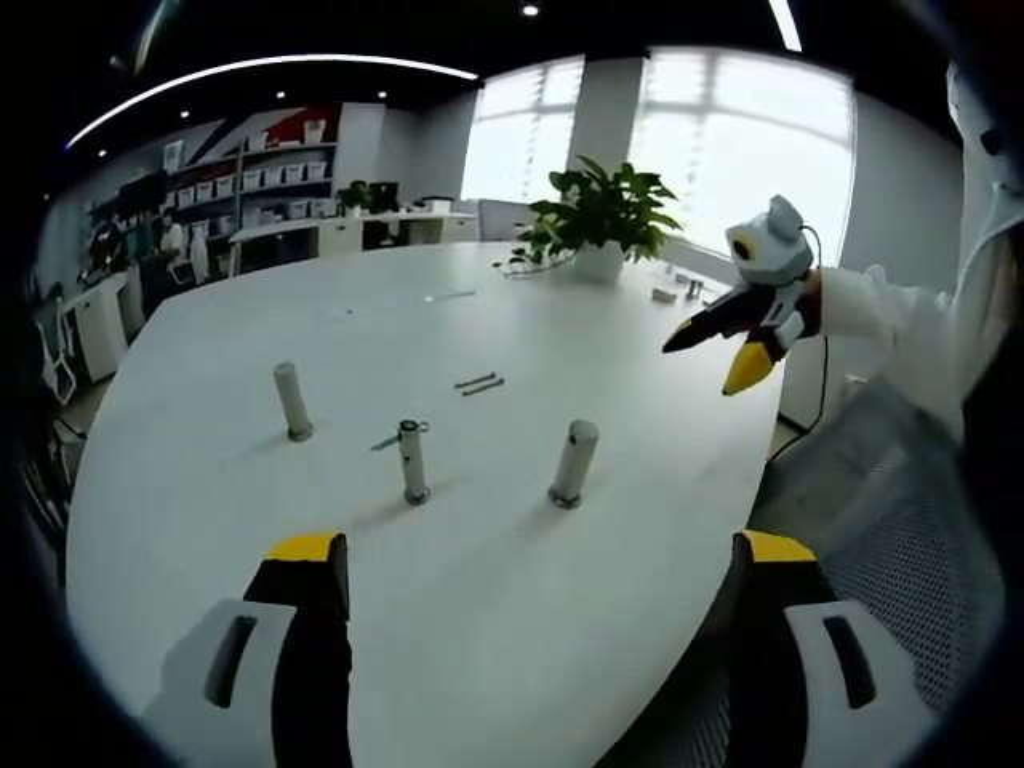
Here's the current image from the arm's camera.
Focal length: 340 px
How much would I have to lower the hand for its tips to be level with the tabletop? 8.0 cm.
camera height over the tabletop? 18.8 cm.
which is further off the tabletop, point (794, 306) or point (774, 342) Point (794, 306).
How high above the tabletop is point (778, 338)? 14.1 cm.
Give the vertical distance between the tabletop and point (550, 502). 0.0 cm.
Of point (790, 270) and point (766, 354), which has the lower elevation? Point (766, 354).
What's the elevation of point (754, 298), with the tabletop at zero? 15.5 cm.
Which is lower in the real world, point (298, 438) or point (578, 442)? Point (298, 438).
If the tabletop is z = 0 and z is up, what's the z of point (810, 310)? 17.0 cm.
